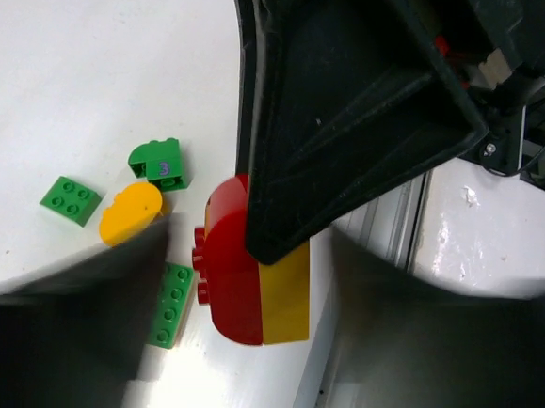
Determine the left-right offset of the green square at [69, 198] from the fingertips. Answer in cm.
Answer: 16.8cm to the left, more or less.
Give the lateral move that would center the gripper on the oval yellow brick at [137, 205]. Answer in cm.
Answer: From here, 10.2cm to the left.
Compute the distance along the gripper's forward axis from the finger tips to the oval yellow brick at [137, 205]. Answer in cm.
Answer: I'd say 10.5cm.
